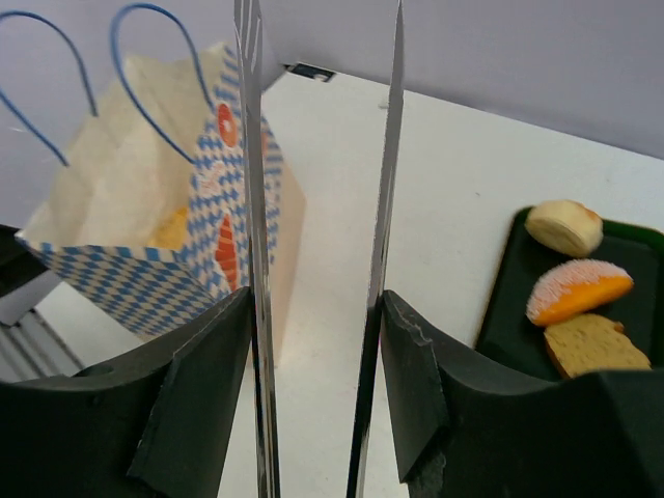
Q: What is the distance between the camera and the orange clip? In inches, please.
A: There isn't an orange clip in this view.
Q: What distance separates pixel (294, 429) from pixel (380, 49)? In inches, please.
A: 25.5 inches
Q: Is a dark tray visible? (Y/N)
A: Y
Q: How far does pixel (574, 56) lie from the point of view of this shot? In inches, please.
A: 21.3 inches
